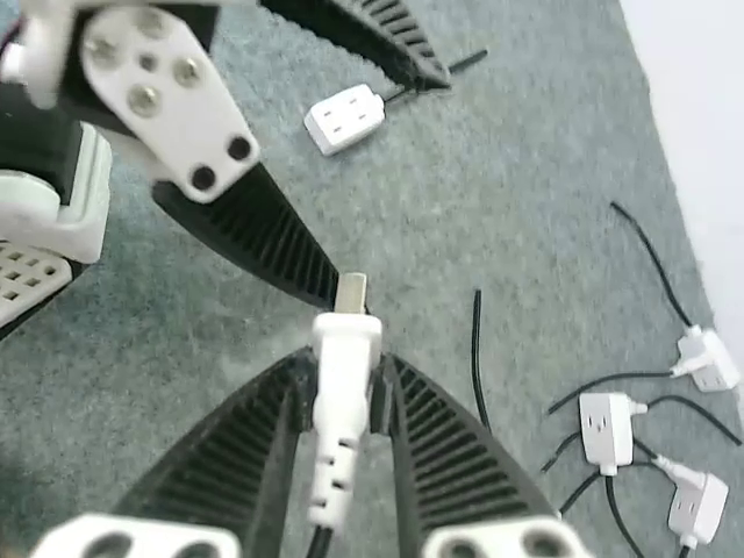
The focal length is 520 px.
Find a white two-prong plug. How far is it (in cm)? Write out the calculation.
Location: (706, 359)
Edges: (695, 384), (720, 341)
Apparent size = sqrt((720 - 695)^2 + (384 - 341)^2) = 50 px
Real size: about 4.3 cm
Depth = focal length * real size / apparent size = 520 * 4.3 / 50 = 44.7 cm
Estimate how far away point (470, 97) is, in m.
0.429
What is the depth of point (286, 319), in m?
0.326
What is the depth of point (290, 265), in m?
0.137
